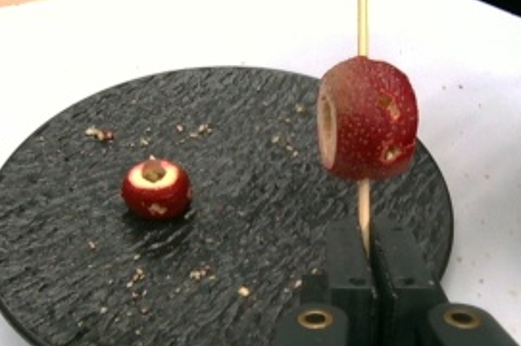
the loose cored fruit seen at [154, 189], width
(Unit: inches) Best guess: 1.1 in.
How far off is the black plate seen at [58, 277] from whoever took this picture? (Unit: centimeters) About 15.9 cm.
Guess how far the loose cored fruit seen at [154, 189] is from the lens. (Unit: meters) It's 0.183 m away.
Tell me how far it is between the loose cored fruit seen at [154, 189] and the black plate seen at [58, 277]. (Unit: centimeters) About 5.1 cm.
